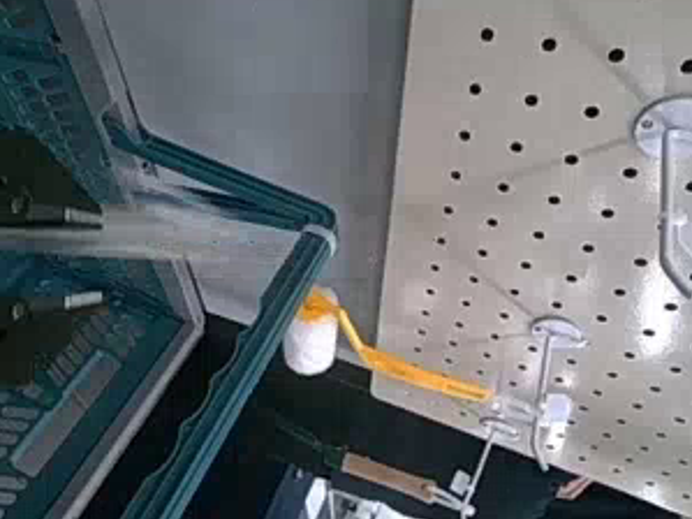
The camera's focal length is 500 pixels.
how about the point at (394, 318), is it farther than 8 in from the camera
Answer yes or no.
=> yes
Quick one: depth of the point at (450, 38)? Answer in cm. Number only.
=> 25.9
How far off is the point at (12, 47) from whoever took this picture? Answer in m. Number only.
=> 0.227
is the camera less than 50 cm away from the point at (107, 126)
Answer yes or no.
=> yes
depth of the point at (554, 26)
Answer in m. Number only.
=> 0.238
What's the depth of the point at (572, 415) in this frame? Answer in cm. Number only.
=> 45.0
